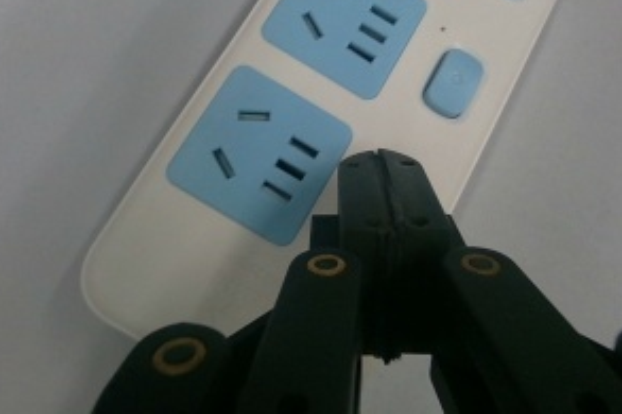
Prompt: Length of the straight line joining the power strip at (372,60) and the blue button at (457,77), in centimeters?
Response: 2 cm

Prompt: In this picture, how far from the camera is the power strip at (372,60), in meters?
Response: 0.12 m

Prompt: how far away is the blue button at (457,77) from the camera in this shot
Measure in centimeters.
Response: 12 cm

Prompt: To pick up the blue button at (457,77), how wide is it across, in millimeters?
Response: 12 mm

